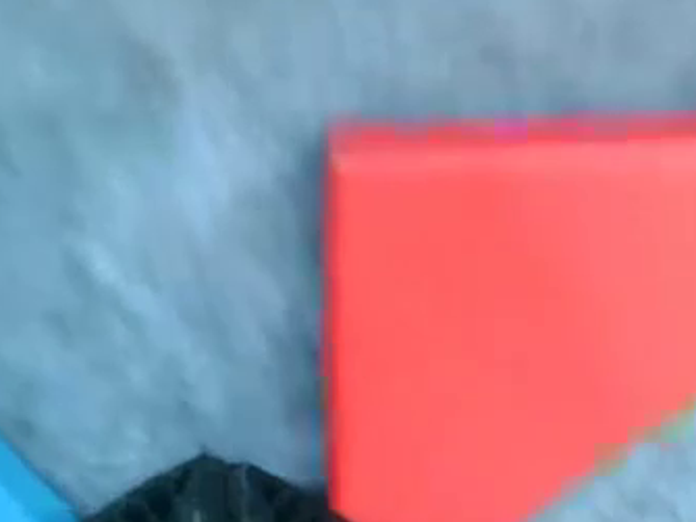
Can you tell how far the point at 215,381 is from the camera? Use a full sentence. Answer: Seen from the camera, the point at 215,381 lies at a depth of 10.5 cm.
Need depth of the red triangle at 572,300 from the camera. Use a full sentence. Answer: From the lens, the red triangle at 572,300 is about 9.4 cm away.
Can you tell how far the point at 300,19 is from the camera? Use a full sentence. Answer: The point at 300,19 appears at a camera distance of 8.5 cm.
